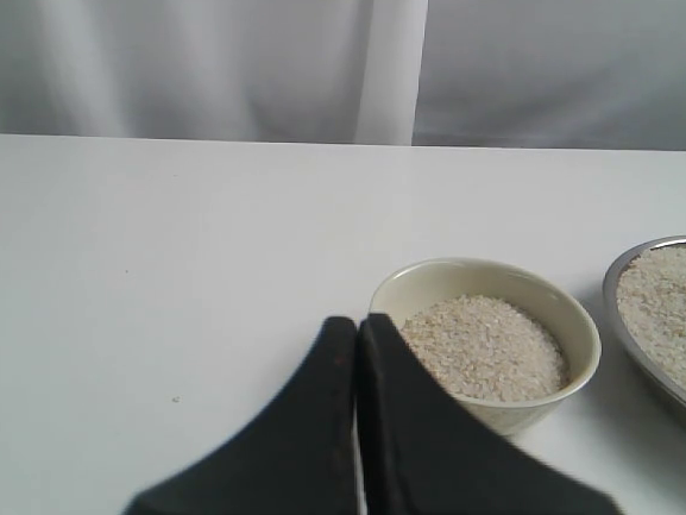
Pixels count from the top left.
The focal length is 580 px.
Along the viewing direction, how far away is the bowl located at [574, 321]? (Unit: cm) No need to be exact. Roughly 35 cm.
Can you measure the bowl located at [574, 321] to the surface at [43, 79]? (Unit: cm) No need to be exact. Roughly 62 cm.
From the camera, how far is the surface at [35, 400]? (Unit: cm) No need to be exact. Roughly 35 cm.
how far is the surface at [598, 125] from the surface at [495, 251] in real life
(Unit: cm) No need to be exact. Roughly 36 cm.
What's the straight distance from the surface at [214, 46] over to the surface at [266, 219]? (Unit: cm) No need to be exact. Roughly 25 cm.
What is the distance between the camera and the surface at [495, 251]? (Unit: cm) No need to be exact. Roughly 48 cm.
